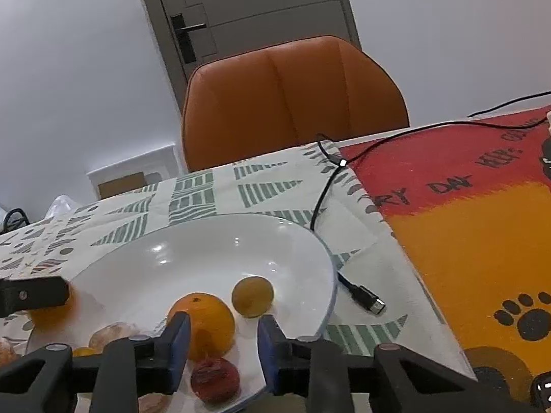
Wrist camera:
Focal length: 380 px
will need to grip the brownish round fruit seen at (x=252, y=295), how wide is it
0.026 m
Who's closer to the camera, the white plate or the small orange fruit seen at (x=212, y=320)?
The small orange fruit
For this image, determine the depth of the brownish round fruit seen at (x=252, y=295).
0.231 m
